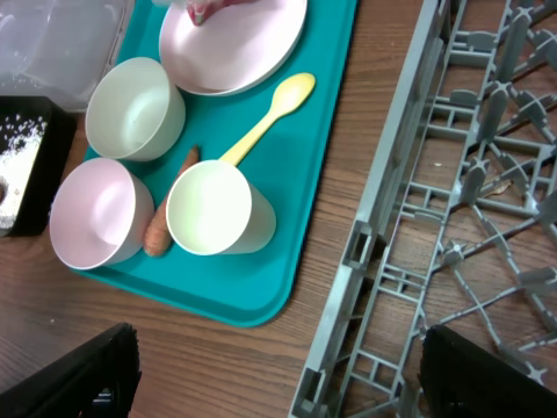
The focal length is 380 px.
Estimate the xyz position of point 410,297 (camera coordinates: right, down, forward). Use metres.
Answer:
(0.103, 0.069, 0.295)

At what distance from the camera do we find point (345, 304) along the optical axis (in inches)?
9.25

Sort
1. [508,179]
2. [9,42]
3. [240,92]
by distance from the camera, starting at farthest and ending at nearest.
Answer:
[9,42]
[240,92]
[508,179]

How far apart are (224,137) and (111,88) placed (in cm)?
15.0

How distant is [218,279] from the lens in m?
0.373

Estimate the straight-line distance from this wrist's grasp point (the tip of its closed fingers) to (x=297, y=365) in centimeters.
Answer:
25.6

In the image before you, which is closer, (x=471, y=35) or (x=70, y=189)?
(x=471, y=35)

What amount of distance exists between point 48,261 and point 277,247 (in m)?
0.312

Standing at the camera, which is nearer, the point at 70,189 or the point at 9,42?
the point at 70,189

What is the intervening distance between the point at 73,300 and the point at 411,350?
0.375 metres

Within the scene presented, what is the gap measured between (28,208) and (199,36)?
29.6 cm

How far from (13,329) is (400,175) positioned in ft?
1.620

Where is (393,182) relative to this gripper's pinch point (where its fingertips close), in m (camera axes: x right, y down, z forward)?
(0.083, -0.053, 0.175)

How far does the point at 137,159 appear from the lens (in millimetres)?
406

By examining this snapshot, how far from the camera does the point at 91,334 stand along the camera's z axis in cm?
42.0

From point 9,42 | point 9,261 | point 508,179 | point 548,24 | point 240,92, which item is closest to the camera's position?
point 508,179

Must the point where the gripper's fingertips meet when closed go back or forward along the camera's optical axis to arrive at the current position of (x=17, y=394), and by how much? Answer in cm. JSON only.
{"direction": "back", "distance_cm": 3.5}

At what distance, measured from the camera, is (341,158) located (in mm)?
356

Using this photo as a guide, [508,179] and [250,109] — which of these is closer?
[508,179]

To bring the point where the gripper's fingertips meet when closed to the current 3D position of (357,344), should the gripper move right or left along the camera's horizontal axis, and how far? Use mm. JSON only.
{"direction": "right", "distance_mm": 63}

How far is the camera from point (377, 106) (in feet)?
1.164

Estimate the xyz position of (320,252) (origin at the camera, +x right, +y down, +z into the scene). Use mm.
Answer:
(39, 39, 344)

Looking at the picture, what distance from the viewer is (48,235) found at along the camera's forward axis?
48.2 cm

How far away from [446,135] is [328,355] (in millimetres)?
208

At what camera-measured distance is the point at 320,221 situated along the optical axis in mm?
350

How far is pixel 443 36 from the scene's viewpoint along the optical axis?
0.308 m

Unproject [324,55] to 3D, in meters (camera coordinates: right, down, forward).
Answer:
(0.047, -0.158, 0.385)
